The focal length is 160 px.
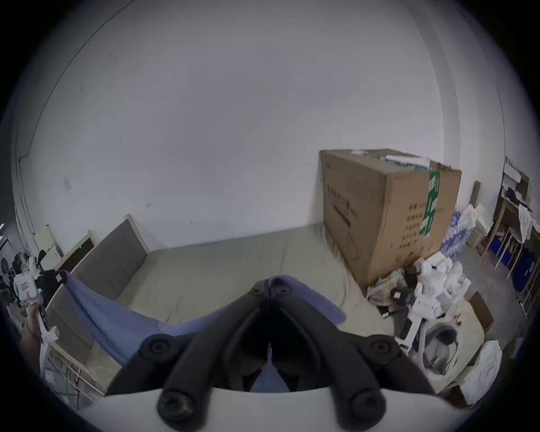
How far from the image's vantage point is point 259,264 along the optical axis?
2.777 ft

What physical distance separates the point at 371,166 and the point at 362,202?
14.3 centimetres

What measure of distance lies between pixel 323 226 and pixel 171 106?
127.4cm

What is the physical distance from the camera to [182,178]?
0.920 metres

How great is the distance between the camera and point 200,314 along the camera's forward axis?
591 millimetres

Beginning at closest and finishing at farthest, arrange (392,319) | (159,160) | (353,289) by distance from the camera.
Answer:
(392,319)
(353,289)
(159,160)

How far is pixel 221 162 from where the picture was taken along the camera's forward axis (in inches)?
35.30

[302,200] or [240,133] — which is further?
[302,200]

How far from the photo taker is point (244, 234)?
113.1 cm

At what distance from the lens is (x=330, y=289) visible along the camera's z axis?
2.038ft

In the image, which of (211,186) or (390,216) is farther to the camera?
(211,186)

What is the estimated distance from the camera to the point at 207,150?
33.61 inches

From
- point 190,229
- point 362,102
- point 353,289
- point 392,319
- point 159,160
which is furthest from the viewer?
point 190,229

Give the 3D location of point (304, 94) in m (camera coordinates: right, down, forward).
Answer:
(0.194, -0.690, 0.722)

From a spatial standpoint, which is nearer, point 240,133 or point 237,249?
point 240,133

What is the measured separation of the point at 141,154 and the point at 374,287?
4.993ft

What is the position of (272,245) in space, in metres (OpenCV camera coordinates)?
(0.017, 0.180, 0.987)

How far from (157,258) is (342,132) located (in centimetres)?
160.1

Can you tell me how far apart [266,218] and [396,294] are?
2.840ft

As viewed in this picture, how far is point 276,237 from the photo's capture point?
3.447ft

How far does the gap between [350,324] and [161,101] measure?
4.936ft

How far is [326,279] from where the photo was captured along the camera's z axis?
0.674 m

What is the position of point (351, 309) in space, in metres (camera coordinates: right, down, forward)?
(0.323, 0.368, 0.508)
